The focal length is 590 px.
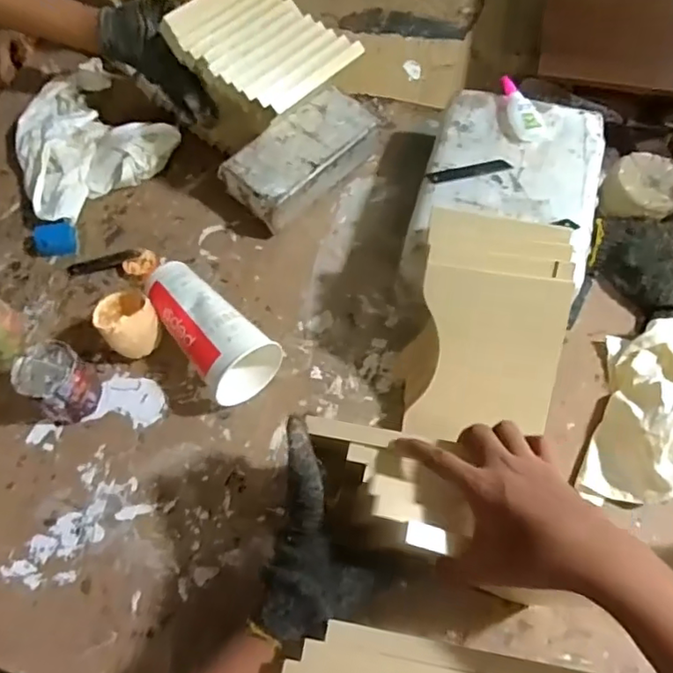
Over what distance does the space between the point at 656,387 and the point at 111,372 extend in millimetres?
592

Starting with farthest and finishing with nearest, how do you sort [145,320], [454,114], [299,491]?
[454,114] > [145,320] > [299,491]

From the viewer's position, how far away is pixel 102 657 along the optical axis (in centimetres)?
54.0

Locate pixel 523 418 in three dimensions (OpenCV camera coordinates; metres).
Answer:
(0.186, 0.082, 0.580)

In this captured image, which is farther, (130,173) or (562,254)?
(130,173)

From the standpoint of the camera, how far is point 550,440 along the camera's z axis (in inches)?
24.55

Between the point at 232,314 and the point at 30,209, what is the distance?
1.096 ft

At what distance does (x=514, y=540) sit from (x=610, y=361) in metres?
0.38

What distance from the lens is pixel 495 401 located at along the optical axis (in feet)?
1.91

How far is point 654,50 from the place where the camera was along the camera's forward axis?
2.584 feet

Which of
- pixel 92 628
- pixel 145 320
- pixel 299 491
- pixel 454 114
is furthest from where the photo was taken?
pixel 454 114

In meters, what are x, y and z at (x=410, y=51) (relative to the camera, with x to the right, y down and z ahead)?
(0.114, -0.441, 0.904)

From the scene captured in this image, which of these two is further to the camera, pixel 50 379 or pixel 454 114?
pixel 454 114

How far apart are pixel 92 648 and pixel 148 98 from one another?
2.300 ft

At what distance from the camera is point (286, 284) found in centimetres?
72.7

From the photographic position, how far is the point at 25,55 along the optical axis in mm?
879

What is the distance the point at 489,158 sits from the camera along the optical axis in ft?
2.26

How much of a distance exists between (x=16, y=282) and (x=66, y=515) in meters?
0.30

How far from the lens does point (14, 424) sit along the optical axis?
0.64 meters

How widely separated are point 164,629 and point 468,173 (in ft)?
1.89

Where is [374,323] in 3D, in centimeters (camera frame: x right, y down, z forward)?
(4.6, -1.6, 70.5)

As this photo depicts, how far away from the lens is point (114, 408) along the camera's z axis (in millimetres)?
649

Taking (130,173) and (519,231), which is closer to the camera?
(519,231)
